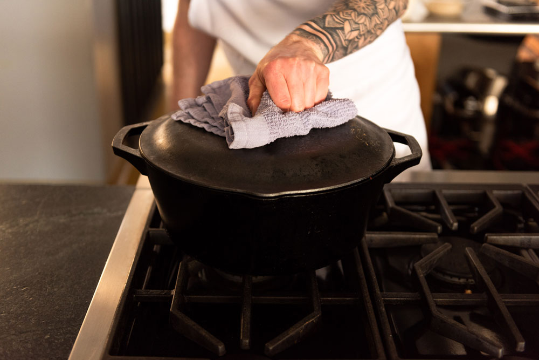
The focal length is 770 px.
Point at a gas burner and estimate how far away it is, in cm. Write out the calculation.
Location: (455, 260)
Edge pixels: (421, 246), (490, 274)
Span in the image = sqrt((490 - 421)^2 + (274 - 246)^2) = 74 px
True span ≈ 9.3 cm
Distance = focal length * true span / span in the image = 770 * 9.3 / 74 = 96.8 cm
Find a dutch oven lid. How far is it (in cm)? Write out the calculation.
Location: (270, 159)
Edge pixels: (143, 157), (391, 159)
Span in the image = sqrt((391 - 143)^2 + (159 - 157)^2) = 248 px
True span ≈ 25.8 cm
Distance = focal length * true span / span in the image = 770 * 25.8 / 248 = 80.1 cm
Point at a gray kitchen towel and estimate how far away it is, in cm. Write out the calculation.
Location: (264, 122)
Edge pixels: (175, 113), (354, 116)
Span in the image = sqrt((354 - 175)^2 + (116 - 113)^2) = 179 px
True span ≈ 19.9 cm
Distance = focal length * true span / span in the image = 770 * 19.9 / 179 = 85.6 cm
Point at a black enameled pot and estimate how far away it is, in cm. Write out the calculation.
Location: (265, 191)
Edge pixels: (115, 152), (416, 163)
Span in the image = sqrt((416 - 115)^2 + (163 - 152)^2) = 301 px
True span ≈ 31.6 cm
Distance = focal length * true span / span in the image = 770 * 31.6 / 301 = 80.8 cm
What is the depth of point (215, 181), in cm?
76.6
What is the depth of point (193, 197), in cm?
78.7
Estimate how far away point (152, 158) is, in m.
0.810
